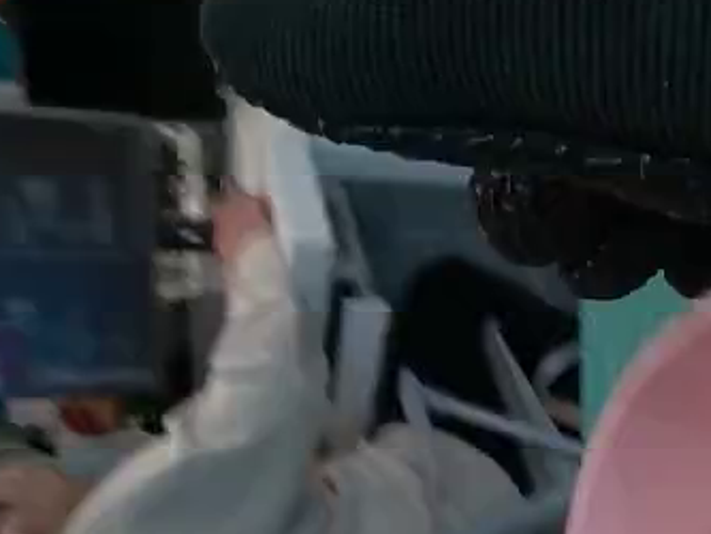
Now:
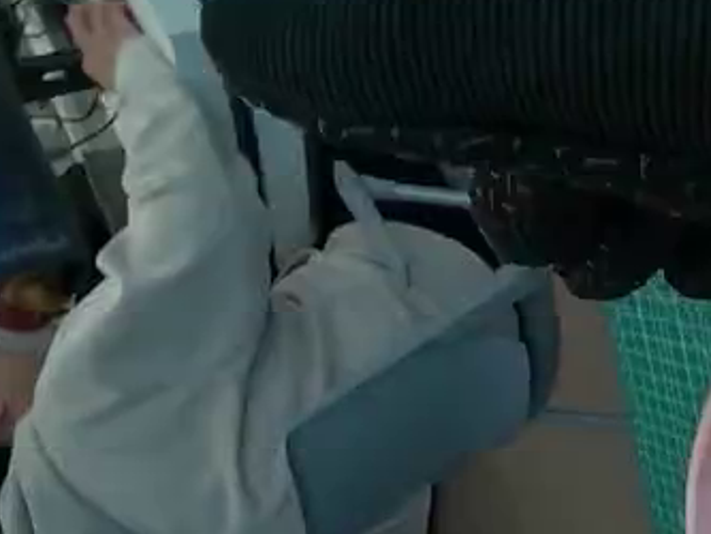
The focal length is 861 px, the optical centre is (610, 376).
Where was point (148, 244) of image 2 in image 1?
[214, 416]
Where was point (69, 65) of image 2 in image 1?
[202, 230]
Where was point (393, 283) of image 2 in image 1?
[426, 491]
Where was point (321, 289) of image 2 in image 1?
[358, 482]
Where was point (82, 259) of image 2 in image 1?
[156, 395]
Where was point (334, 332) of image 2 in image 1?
[358, 526]
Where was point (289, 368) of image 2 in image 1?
out of view
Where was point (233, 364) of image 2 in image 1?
out of view
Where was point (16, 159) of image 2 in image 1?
[134, 298]
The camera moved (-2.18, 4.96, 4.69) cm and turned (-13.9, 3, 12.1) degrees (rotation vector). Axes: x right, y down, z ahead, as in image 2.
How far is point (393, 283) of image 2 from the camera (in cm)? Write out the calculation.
In image 1: (426, 491)
Lens distortion: small
Without the rotation = (426, 491) rotated by (13.9, -3, -12.1) degrees = (387, 324)
Disparity in y = 324 - 283 = 41 px
Pixels from centre = 324 - 376 = -52 px
Depth = (focal length * move down - pixels from centre * move ahead) / disparity = (861 * 4.96 - (-52) * 4.69) / 41 = (4270.56 - (-243.88)) / 41 = 4514.44 / 41 = 110.1 cm
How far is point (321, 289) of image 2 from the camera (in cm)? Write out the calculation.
In image 1: (358, 482)
Lens distortion: small
Without the rotation = (358, 482) rotated by (13.9, -3, -12.1) degrees = (317, 330)
Disparity in y = 330 - 289 = 41 px
Pixels from centre = 330 - 376 = -46 px
Depth = (focal length * move down - pixels from centre * move ahead) / disparity = (861 * 4.96 - (-46) * 4.69) / 41 = (4270.56 - (-215.74)) / 41 = 4486.3 / 41 = 109.4 cm
